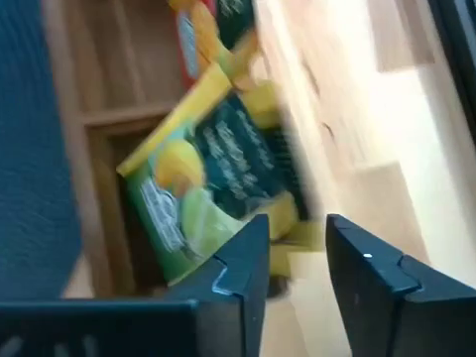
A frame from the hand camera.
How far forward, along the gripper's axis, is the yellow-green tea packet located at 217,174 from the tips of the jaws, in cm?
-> 1.5 cm
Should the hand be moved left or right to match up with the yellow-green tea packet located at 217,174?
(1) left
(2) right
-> (1) left
